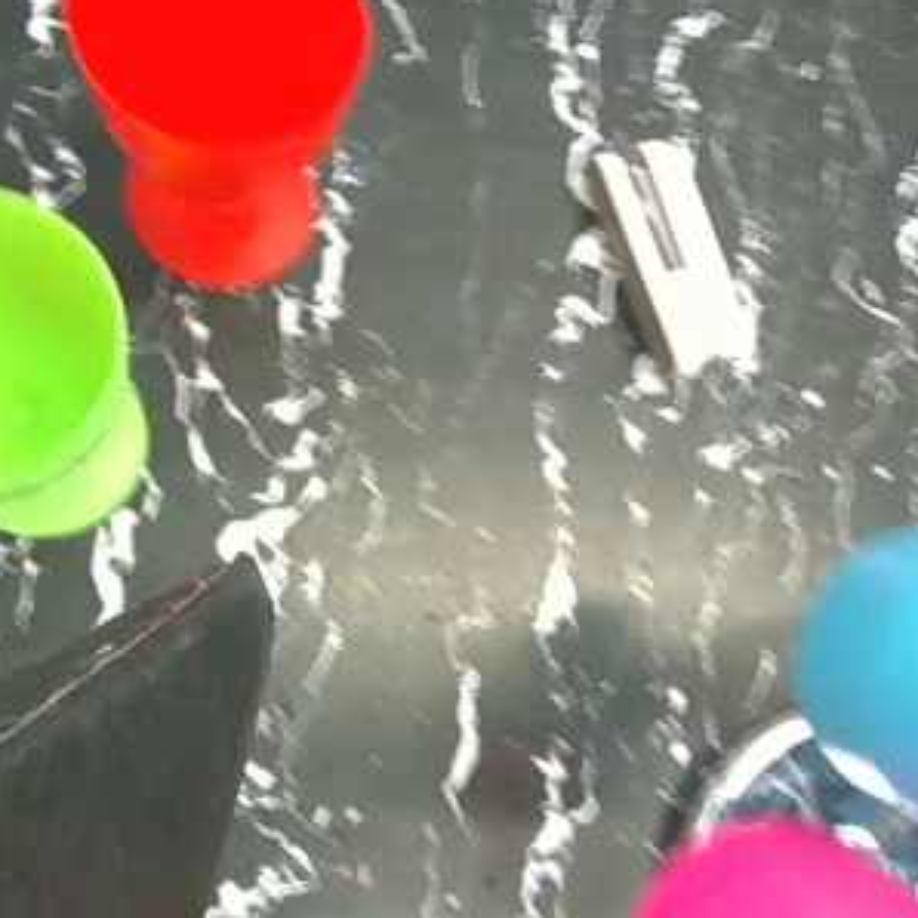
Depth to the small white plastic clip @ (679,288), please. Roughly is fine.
52 cm
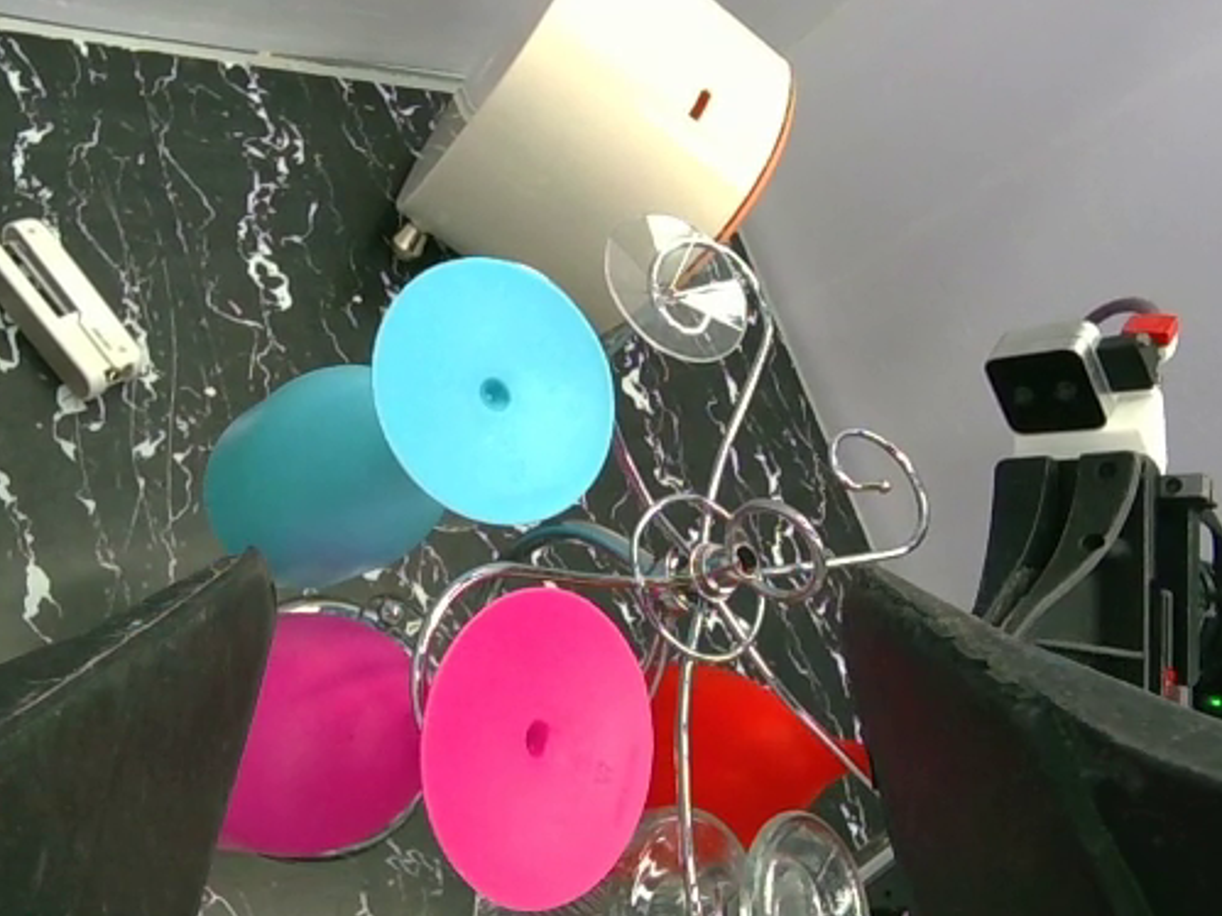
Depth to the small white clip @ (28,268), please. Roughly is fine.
52 cm
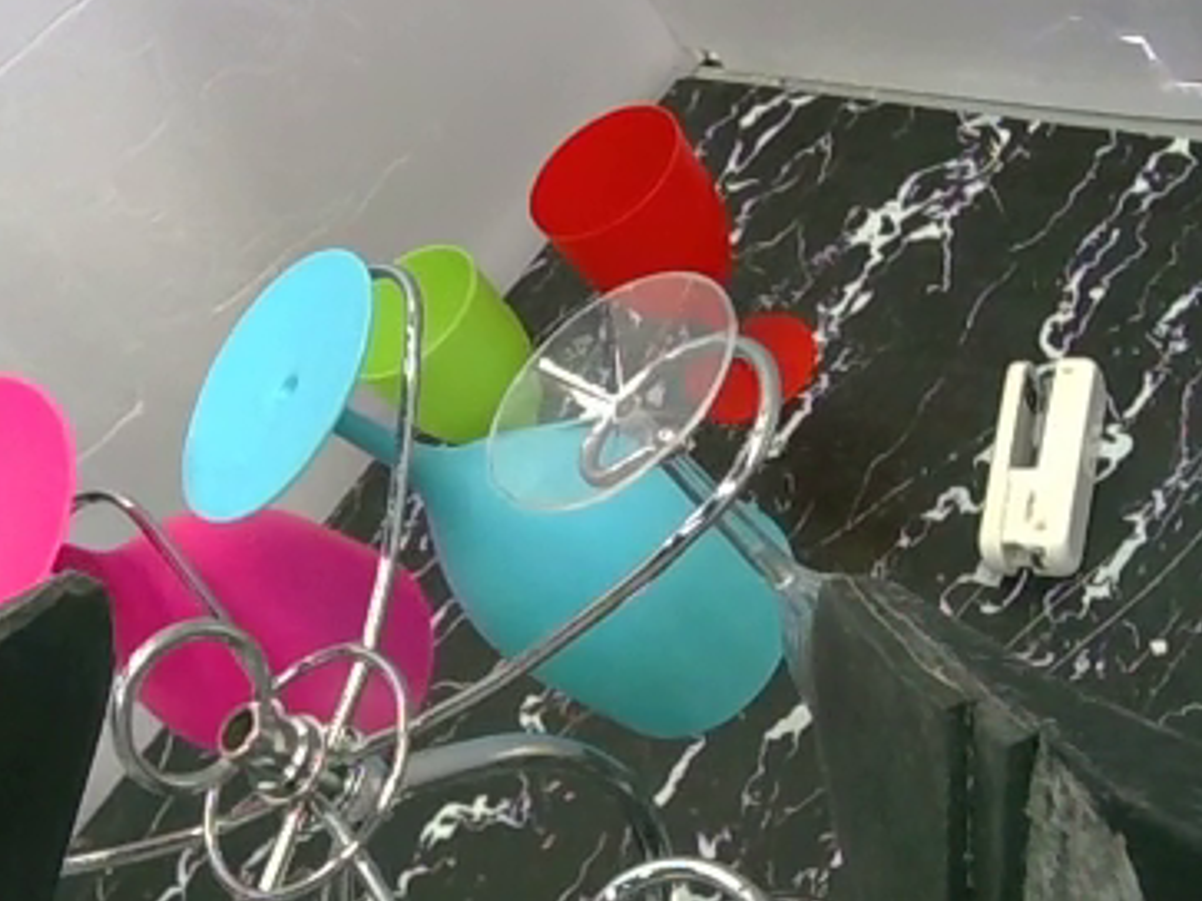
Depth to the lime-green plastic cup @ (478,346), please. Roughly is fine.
63 cm
